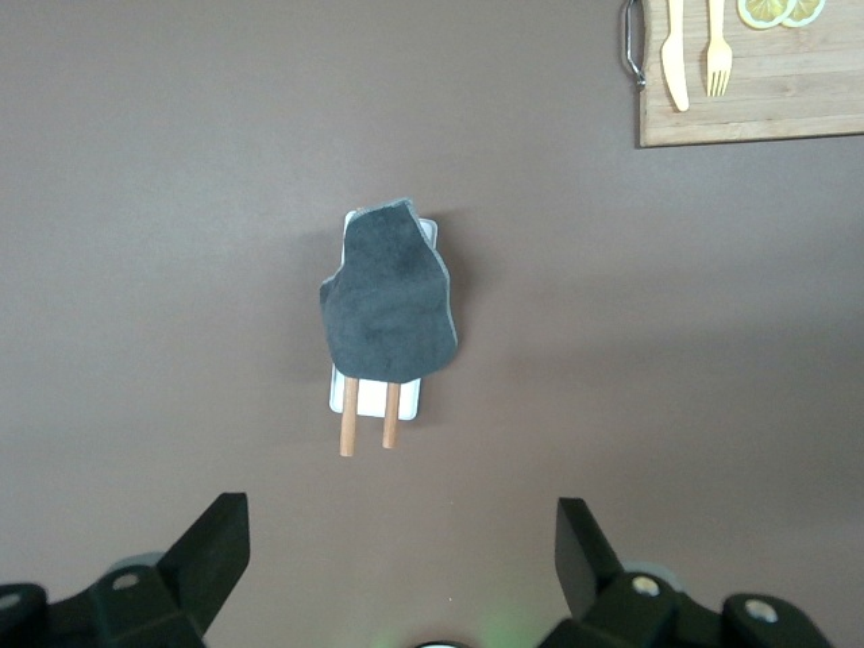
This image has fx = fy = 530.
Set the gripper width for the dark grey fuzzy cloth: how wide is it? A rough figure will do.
12 centimeters.
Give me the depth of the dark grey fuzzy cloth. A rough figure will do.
48 centimeters.
